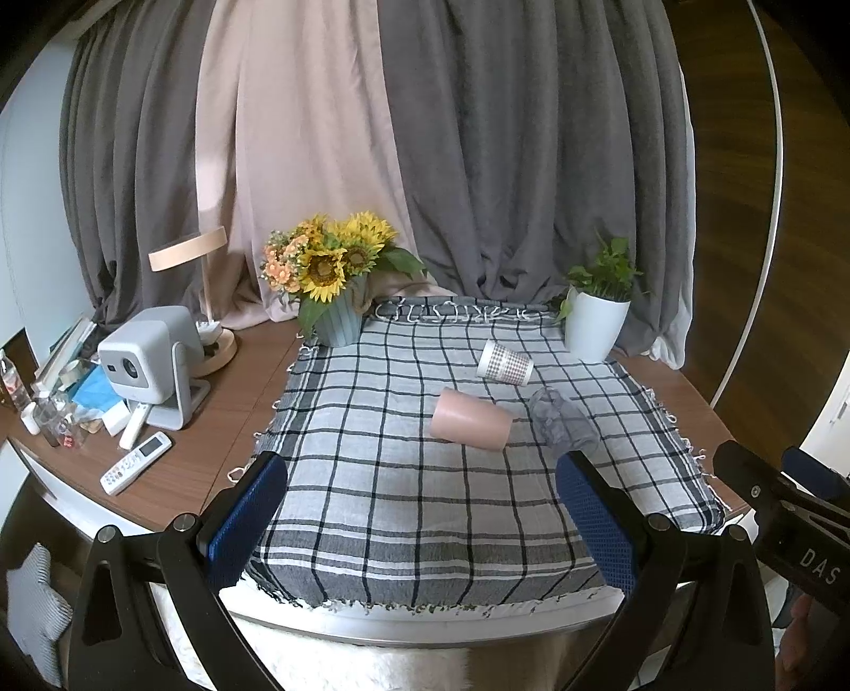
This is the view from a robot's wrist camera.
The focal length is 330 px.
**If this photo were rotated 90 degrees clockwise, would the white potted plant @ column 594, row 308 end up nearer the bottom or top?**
Bottom

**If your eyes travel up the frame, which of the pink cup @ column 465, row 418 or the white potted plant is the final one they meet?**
The white potted plant

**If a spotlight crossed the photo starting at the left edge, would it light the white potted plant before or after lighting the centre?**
After

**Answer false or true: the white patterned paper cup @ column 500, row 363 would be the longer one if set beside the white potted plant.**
False

